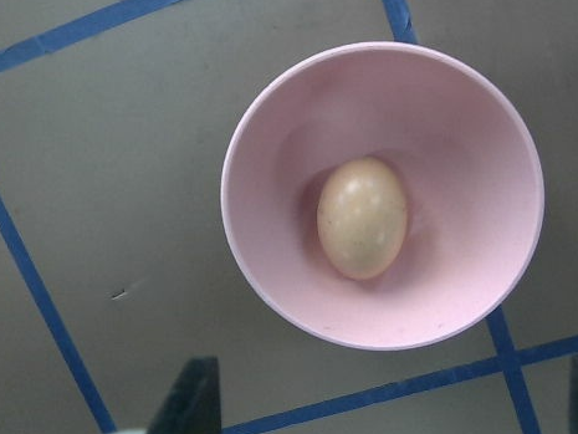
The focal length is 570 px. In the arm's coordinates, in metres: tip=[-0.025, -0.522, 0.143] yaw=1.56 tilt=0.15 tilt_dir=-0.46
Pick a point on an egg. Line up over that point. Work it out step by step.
Egg: pixel (363, 218)
Spot straight below the gripper: (388, 235)
Error right in the picture ≈ -0.011 m
Error up in the picture ≈ 0.008 m
Picture right, in the arm's axes = (cos(yaw), sin(yaw)) = (cos(1.56), sin(1.56)) = (0.011, 1.000)
Picture up, in the arm's axes = (-sin(yaw), cos(yaw)) = (-1.000, 0.011)
Move = error right * picture right + error up * picture up = -0.011 * (0.011, 1.000) + 0.008 * (-1.000, 0.011) = (-0.008, -0.011) m
Goal = tip + move = (-0.025, -0.522) + (-0.008, -0.011) = (-0.033, -0.533) m
Length of the move = sqrt((-0.008)^2 + (-0.011)^2) = 0.014 m
Lined up before moving (within 0.02 m)? 0.014 < 0.02, so yes
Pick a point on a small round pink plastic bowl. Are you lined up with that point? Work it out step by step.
Small round pink plastic bowl: pixel (405, 105)
Spot straight below the gripper: (388, 235)
Error right in the picture ≈ 0.007 m
Error up in the picture ≈ 0.056 m
Picture right, in the arm's axes = (cos(yaw), sin(yaw)) = (cos(1.56), sin(1.56)) = (0.011, 1.000)
Picture up, in the arm's axes = (-sin(yaw), cos(yaw)) = (-1.000, 0.011)
Move = error right * picture right + error up * picture up = 0.007 * (0.011, 1.000) + 0.056 * (-1.000, 0.011) = (-0.056, 0.008) m
Goal = tip + move = (-0.025, -0.522) + (-0.056, 0.008) = (-0.081, -0.514) m
Length of the move = sqrt((-0.056)^2 + 0.008^2) = 0.057 m
Lined up (within 0.02 m)? 0.057 >= 0.02, so no
